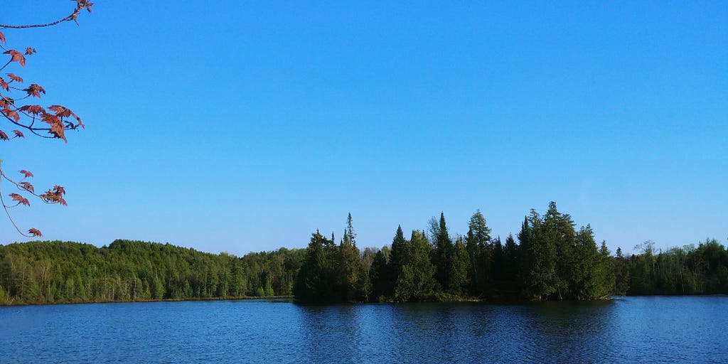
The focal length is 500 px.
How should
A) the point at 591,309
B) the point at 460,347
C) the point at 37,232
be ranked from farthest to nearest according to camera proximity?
the point at 591,309, the point at 460,347, the point at 37,232

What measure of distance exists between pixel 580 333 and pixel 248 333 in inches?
1286

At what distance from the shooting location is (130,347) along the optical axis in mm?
43375

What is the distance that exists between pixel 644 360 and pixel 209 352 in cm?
3112

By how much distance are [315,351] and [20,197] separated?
115 ft

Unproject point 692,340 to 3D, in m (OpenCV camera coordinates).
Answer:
(26.08, 12.60, 39.28)

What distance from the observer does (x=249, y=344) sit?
142ft

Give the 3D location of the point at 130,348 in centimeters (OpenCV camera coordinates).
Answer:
(-2023, 1438, 4291)

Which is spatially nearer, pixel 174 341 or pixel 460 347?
pixel 460 347

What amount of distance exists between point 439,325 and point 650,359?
23578mm

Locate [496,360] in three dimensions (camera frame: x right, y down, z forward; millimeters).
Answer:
(8775, 11787, 32781)

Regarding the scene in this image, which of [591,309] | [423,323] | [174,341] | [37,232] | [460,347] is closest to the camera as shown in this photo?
[37,232]

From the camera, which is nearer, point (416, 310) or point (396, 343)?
point (396, 343)

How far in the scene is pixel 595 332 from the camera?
45.0 m

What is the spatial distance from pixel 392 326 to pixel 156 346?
23663 mm

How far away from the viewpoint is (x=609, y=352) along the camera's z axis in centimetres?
3447

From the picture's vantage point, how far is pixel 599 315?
61562 millimetres

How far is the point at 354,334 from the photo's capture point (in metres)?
48.2

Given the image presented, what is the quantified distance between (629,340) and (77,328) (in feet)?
200

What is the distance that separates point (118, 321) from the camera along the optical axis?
72.4 meters

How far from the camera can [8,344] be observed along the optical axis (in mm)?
46625

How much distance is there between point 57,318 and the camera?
79.8 meters

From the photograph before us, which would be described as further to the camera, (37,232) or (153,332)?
(153,332)
